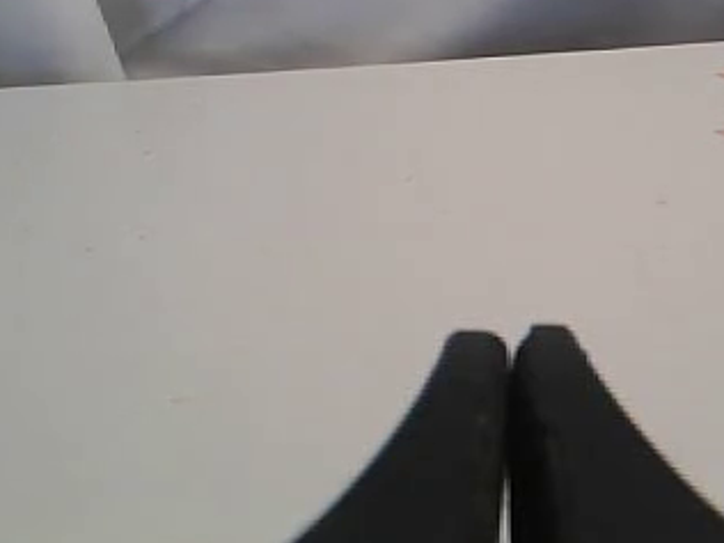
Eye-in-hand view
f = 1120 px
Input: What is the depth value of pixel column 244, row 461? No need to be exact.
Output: 42 centimeters, roughly.
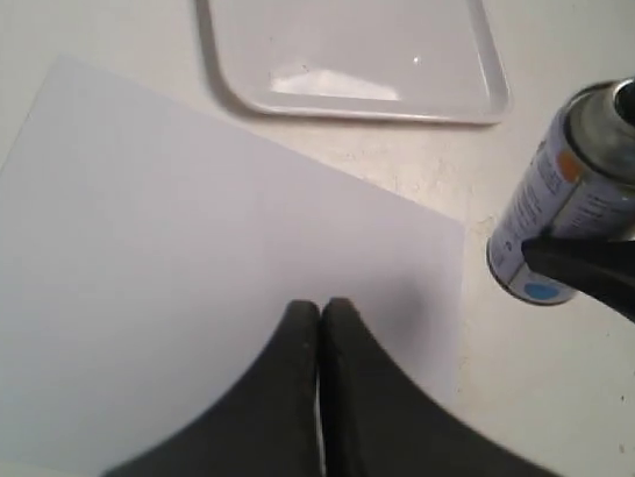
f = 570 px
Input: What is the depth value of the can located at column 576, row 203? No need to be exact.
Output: 25 centimeters, roughly.
